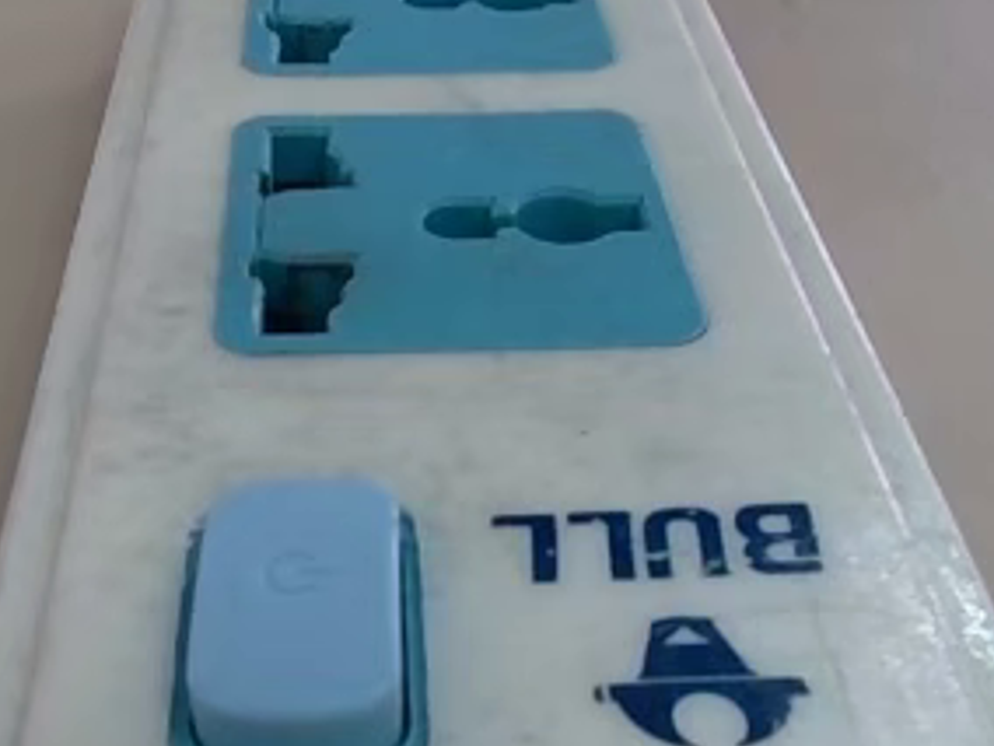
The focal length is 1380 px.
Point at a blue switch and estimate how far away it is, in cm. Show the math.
Position in the image: (295, 646)
Opposite edges: (190, 625), (404, 625)
Span in the image = 404 - 190 = 214 px
Actual span ~ 1.1 cm
Distance = focal length * actual span / span in the image = 1380 * 1.1 / 214 = 7.1 cm
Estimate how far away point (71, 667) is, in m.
0.073
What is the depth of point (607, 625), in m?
0.074
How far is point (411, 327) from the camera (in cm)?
9.3
